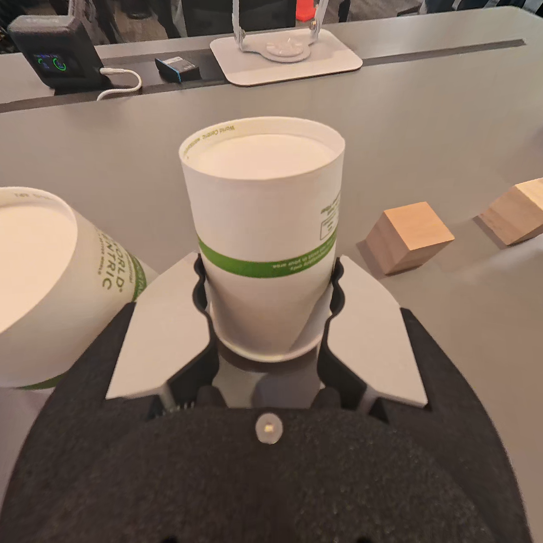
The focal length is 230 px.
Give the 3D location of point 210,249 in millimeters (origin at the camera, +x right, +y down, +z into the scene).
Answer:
(-25, -9, 94)

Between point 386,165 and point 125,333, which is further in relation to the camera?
point 386,165

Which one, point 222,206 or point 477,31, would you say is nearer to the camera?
point 222,206

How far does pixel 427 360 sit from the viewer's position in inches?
2.69

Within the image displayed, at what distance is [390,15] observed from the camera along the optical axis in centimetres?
249.2

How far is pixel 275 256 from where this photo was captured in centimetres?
8.8

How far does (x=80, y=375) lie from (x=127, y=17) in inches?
147.87

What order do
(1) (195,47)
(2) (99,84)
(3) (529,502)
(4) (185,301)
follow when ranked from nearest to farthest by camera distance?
1. (4) (185,301)
2. (3) (529,502)
3. (2) (99,84)
4. (1) (195,47)

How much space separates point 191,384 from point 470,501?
2.61 inches

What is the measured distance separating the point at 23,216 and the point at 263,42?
482 mm

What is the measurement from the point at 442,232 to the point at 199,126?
0.955 ft

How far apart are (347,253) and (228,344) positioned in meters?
0.130

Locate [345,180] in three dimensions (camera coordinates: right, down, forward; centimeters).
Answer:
(8.1, -10.0, 24.9)

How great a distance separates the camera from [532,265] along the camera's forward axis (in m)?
0.203

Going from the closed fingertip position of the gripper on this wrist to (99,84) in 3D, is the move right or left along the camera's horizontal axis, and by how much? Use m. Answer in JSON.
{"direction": "left", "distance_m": 0.242}

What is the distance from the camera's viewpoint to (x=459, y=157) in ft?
0.887

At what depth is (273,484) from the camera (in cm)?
4.2

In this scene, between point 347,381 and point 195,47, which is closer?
point 347,381

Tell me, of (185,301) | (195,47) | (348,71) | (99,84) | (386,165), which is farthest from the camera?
(195,47)

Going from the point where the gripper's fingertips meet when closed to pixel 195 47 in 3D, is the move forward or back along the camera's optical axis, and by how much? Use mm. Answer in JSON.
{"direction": "forward", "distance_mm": 247}

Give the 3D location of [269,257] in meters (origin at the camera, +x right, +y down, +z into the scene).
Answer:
(-0.001, -0.005, 0.088)

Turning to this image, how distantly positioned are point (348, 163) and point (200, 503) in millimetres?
294

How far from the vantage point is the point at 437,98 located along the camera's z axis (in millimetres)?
331

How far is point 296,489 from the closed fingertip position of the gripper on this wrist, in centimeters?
11.4

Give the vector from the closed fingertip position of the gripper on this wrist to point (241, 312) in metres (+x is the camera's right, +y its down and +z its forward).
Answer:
(-0.014, 0.030, -0.031)

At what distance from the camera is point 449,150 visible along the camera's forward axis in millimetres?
276

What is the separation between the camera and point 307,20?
2387 mm
